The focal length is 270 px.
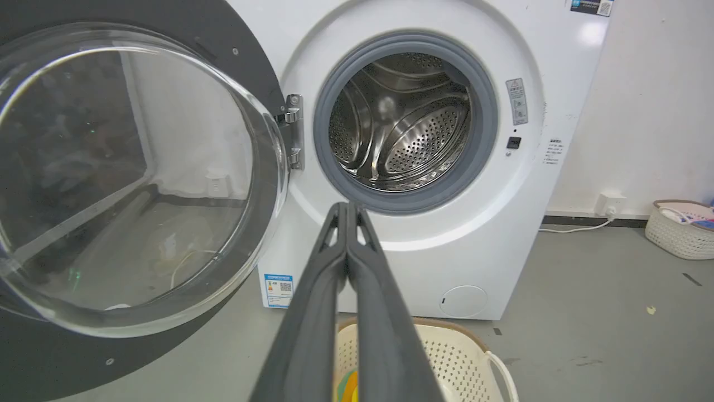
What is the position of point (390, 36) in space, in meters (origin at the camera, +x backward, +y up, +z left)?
(-0.446, 0.262, -0.061)

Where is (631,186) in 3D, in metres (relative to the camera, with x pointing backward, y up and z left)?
(-1.083, 0.031, -1.160)

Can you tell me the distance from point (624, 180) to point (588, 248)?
13.63 inches

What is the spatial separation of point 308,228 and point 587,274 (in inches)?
38.00

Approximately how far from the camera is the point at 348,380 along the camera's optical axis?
1.593ft

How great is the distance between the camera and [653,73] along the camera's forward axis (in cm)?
89.4

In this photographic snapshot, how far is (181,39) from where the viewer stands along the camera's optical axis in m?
0.282

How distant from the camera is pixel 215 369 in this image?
1.900 feet

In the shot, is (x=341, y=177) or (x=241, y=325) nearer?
(x=341, y=177)

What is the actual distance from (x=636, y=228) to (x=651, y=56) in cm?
73.1

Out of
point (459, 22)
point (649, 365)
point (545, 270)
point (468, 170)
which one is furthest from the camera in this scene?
point (545, 270)

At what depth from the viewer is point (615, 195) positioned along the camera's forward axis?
1.102 m

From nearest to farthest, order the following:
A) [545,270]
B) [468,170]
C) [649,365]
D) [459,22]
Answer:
[459,22]
[468,170]
[649,365]
[545,270]

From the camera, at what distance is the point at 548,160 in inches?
19.48

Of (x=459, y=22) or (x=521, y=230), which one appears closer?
(x=459, y=22)

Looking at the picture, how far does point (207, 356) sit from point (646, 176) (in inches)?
65.55

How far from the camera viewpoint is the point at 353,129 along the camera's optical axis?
0.869 m

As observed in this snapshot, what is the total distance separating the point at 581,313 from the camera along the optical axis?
74.7 centimetres

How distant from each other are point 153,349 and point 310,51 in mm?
485

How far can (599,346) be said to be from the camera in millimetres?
653

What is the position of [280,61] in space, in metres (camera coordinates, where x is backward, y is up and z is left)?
(-0.448, 0.219, 0.122)

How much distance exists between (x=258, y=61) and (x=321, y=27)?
13.0cm

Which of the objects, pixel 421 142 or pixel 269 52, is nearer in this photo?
pixel 269 52
